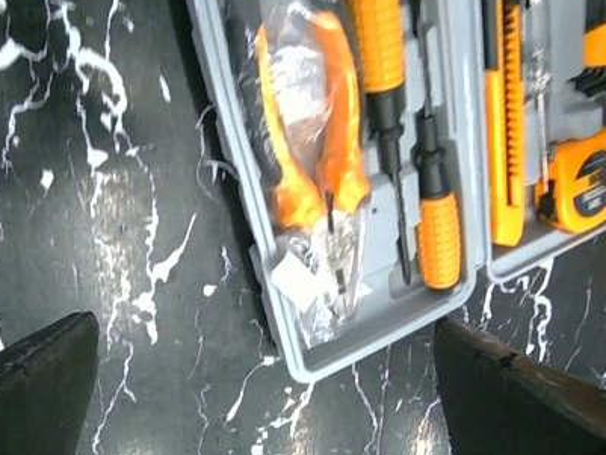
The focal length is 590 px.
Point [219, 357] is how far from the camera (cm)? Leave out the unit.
29.5
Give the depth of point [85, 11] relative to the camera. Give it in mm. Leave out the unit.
217
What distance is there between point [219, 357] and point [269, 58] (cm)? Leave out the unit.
14.8
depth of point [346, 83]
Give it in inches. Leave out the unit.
10.0
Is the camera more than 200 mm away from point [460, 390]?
nope
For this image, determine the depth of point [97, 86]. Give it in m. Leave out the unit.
0.227
